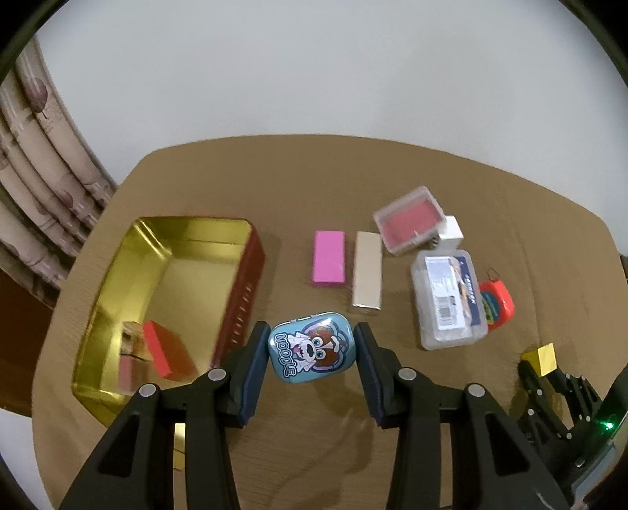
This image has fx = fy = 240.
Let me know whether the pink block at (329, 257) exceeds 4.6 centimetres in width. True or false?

false

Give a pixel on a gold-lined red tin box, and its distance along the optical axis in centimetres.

(173, 251), 26.8 centimetres

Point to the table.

(298, 184)

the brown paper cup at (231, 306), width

I don't see the brown paper cup anywhere in the frame.

